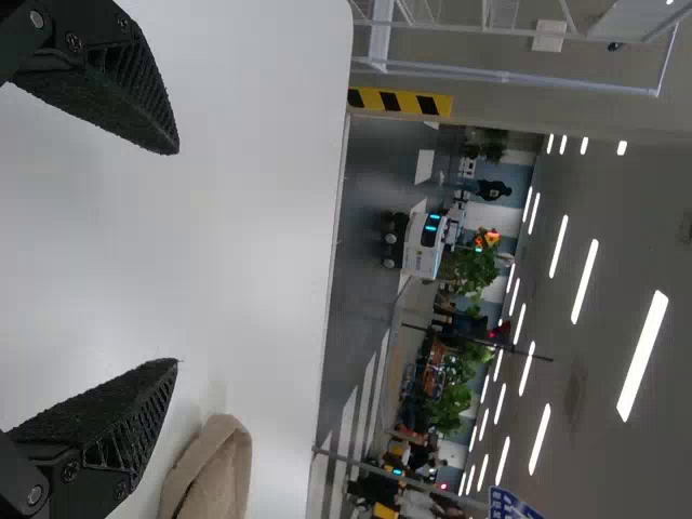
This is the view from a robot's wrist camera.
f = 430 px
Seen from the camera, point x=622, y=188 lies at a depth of 522 centimetres.
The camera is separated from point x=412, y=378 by 946 centimetres.
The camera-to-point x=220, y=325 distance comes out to 39 centimetres.
